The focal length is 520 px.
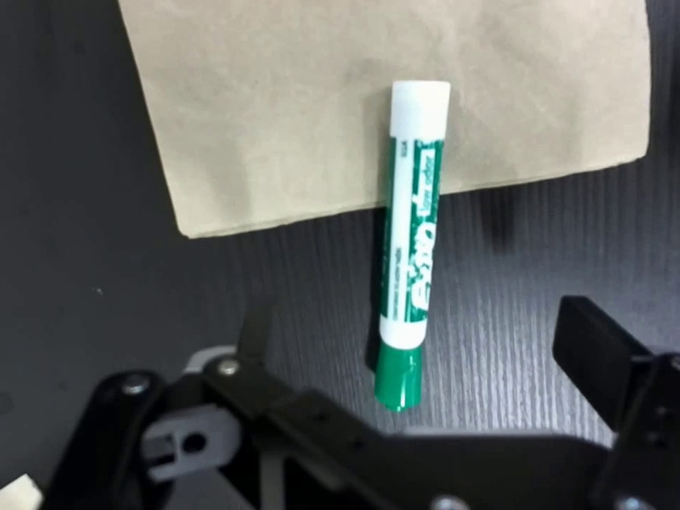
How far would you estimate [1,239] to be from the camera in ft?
0.638

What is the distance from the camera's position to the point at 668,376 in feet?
0.372

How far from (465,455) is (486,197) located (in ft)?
0.365

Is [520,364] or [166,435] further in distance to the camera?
[520,364]

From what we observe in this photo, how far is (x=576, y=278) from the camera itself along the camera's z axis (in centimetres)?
19.1

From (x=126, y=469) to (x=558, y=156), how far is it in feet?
0.519

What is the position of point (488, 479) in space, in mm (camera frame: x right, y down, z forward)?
(24, 37, 86)

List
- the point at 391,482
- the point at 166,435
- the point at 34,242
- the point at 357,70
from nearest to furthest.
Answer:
the point at 391,482 → the point at 166,435 → the point at 357,70 → the point at 34,242

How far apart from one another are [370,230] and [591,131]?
0.259 ft

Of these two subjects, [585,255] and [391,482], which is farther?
[585,255]

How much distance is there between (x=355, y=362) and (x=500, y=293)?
0.060 metres

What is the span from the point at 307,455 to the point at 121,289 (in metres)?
0.141

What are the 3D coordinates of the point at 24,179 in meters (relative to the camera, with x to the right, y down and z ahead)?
(-0.117, -0.028, 0.187)

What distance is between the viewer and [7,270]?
198mm

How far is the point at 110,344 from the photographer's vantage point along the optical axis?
205 millimetres

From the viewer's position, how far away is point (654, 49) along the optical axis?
6.61 inches

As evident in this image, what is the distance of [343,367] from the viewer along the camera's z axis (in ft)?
0.670

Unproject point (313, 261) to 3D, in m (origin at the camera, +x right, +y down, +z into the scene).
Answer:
(-0.010, 0.002, 0.192)

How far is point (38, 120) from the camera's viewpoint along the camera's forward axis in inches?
7.11

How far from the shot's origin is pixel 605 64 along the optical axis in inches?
6.63

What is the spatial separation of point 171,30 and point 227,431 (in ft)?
0.427

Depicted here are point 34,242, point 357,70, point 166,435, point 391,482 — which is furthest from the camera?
point 34,242

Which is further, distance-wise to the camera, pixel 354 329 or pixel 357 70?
pixel 354 329
